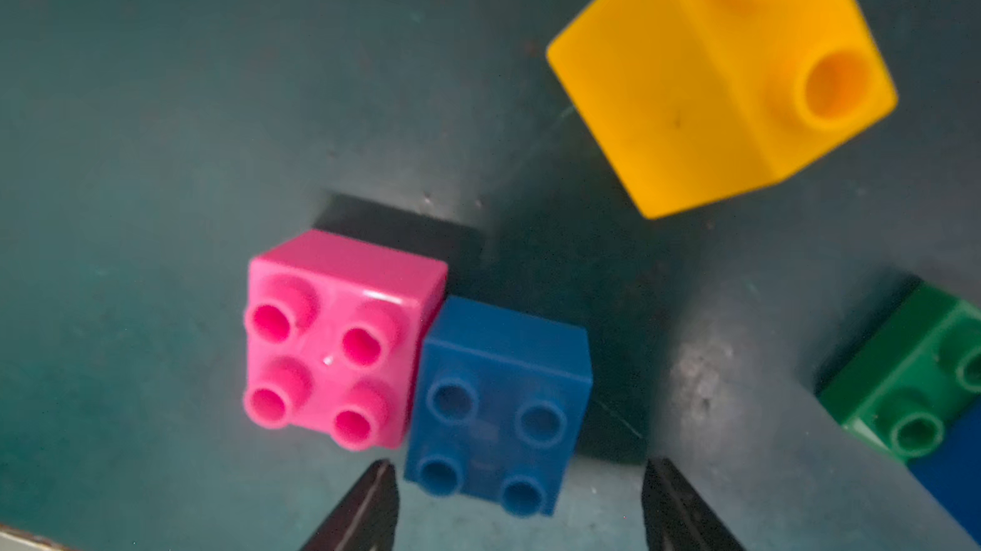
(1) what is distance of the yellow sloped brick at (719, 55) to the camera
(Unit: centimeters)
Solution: Somewhere near 5.3 centimeters.
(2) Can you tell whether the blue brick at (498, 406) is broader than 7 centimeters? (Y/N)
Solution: N.
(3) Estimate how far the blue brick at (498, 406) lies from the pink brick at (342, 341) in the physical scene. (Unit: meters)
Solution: About 0.030 meters.
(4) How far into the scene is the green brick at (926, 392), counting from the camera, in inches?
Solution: Close to 3.2 inches.
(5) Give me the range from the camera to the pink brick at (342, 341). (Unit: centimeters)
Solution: 7.5 centimeters from the camera.
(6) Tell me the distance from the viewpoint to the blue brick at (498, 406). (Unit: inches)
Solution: The camera is 3.0 inches from the blue brick at (498, 406).
